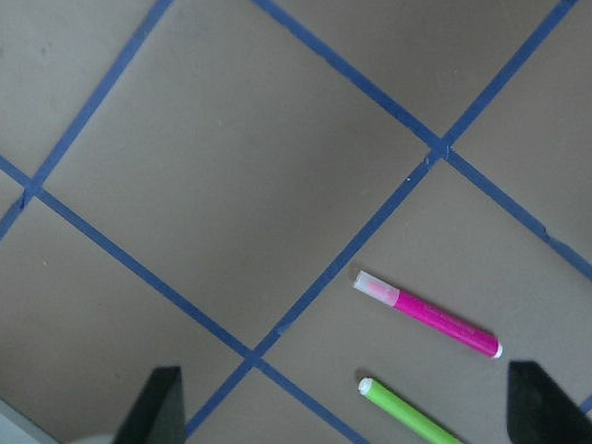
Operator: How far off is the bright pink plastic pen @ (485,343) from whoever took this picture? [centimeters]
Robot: 43.5
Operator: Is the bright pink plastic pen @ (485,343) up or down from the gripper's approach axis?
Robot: down
